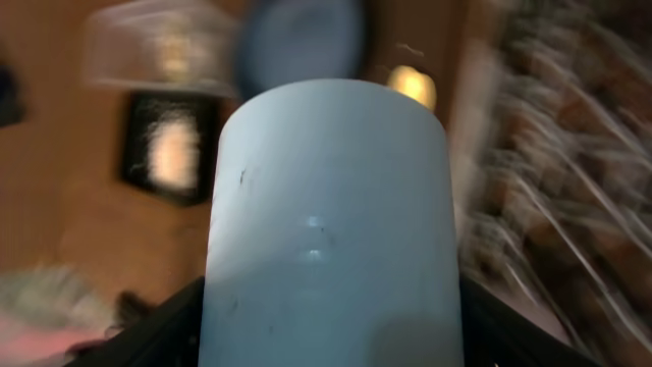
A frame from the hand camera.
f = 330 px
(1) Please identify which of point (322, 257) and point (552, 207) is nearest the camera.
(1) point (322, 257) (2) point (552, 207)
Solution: 1
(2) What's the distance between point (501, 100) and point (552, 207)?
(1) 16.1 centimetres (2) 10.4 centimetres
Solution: 2
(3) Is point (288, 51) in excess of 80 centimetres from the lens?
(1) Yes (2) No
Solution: 2
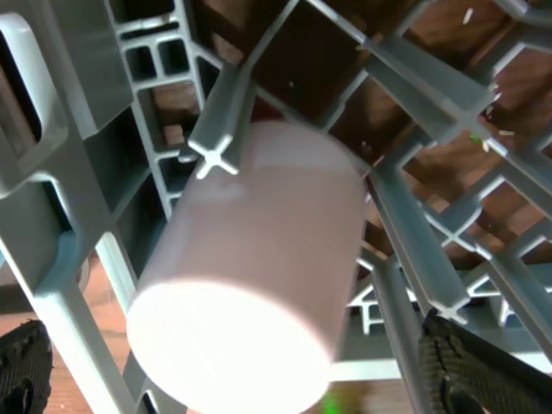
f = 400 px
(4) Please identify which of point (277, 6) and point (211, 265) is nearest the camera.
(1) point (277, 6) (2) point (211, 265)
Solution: 2
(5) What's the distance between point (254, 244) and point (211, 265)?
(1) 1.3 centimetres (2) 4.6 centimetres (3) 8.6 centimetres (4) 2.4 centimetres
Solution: 1
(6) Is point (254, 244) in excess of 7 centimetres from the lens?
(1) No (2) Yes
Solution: 2
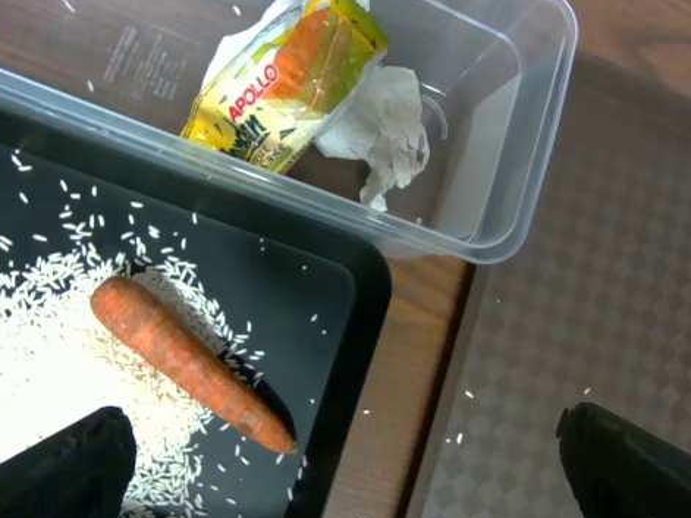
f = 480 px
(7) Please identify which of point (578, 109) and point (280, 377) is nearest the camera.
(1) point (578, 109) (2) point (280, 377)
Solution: 2
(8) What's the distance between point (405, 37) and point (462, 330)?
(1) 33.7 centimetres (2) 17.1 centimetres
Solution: 2
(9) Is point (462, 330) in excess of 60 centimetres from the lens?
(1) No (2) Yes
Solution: 1
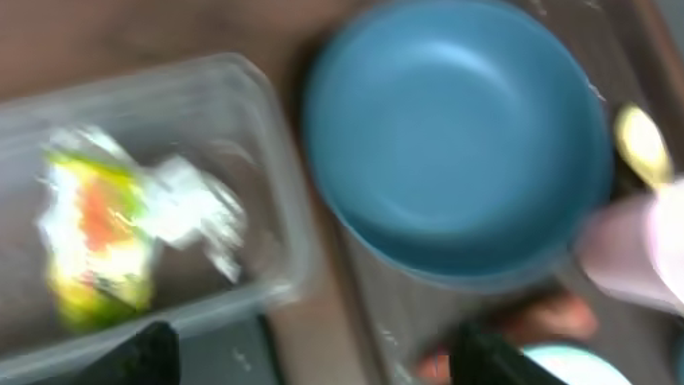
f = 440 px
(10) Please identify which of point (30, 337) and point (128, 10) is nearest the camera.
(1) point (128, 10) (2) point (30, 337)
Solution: 2
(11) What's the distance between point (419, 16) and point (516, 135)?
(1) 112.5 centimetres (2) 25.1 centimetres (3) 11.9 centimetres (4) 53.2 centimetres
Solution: 3
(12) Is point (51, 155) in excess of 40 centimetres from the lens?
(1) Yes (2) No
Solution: 2
